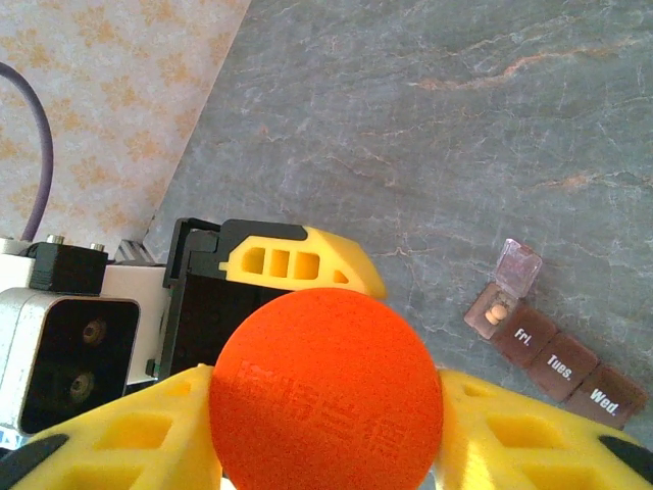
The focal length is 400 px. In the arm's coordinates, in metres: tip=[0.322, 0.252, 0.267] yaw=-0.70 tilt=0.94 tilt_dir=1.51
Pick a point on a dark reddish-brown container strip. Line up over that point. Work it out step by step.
Dark reddish-brown container strip: pixel (556, 357)
Where the gripper would land: (332, 391)
Offset right in the image ≈ 0.007 m
Offset up in the image ≈ 0.002 m
Image right, in the arm's axes = (cos(yaw), sin(yaw)) = (cos(-0.70), sin(-0.70)) = (0.765, -0.644)
Image up, in the arm's axes = (-sin(yaw), cos(yaw)) = (0.644, 0.765)
Move = offset right · image right + offset up · image up = 0.007 · (0.765, -0.644) + 0.002 · (0.644, 0.765) = (0.007, -0.003) m
New position = tip + move = (0.322, 0.252) + (0.007, -0.003) = (0.329, 0.249) m
Distance to move = √(0.007² + (-0.003)²) = 0.008 m
Lined up already (within 0.02 m)? 0.008 < 0.02, so yes
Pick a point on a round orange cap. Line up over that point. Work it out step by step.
Round orange cap: pixel (327, 392)
Where the gripper would land: (332, 391)
Offset right in the image ≈ 0.007 m
Offset up in the image ≈ 0.001 m
Image right, in the arm's axes = (cos(yaw), sin(yaw)) = (cos(-0.70), sin(-0.70)) = (0.765, -0.644)
Image up, in the arm's axes = (-sin(yaw), cos(yaw)) = (0.644, 0.765)
Move = offset right · image right + offset up · image up = 0.007 · (0.765, -0.644) + 0.001 · (0.644, 0.765) = (0.006, -0.004) m
New position = tip + move = (0.322, 0.252) + (0.006, -0.004) = (0.328, 0.248) m
Distance to move = √(0.006² + (-0.004)²) = 0.007 m
Lined up already (within 0.02 m)? 0.007 < 0.02, so yes
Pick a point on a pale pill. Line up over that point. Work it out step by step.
Pale pill: pixel (497, 313)
Where the gripper would land: (332, 391)
Offset right in the image ≈ -0.031 m (measured in the arm's xy plane; from this camera angle, the point appears right of the landing spot)
Offset up in the image ≈ 0.033 m
Image right, in the arm's axes = (cos(yaw), sin(yaw)) = (cos(-0.70), sin(-0.70)) = (0.765, -0.644)
Image up, in the arm's axes = (-sin(yaw), cos(yaw)) = (0.644, 0.765)
Move = offset right · image right + offset up · image up = -0.031 · (0.765, -0.644) + 0.033 · (0.644, 0.765) = (-0.002, 0.045) m
New position = tip + move = (0.322, 0.252) + (-0.002, 0.045) = (0.320, 0.297) m
Distance to move = √((-0.002)² + 0.045²) = 0.045 m
Lined up already (within 0.02 m)? 0.045 ≥ 0.02, so no
